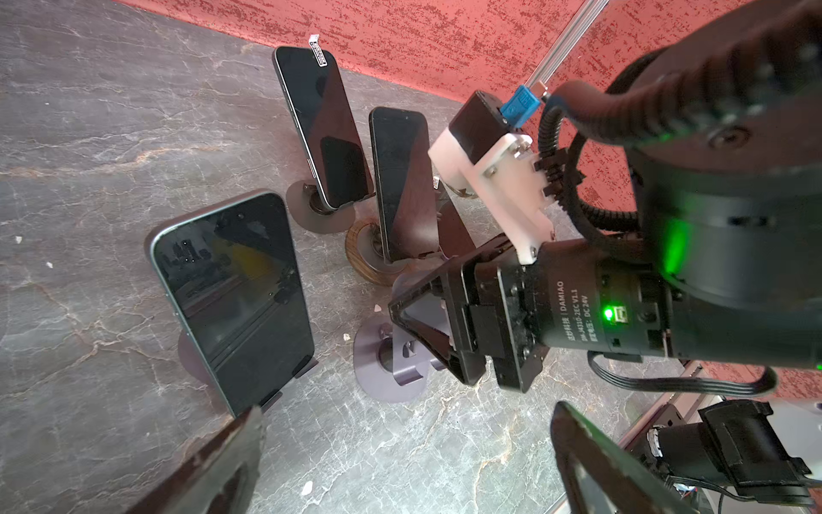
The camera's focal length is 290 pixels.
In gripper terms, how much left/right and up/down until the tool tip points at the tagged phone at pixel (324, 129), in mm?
81 mm left and 63 mm up in the gripper's own frame.
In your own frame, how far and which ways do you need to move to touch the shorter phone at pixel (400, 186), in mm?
It's 4 mm left, 11 mm up and 239 mm forward.
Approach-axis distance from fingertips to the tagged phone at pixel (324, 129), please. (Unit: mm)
Approx. 257 mm.
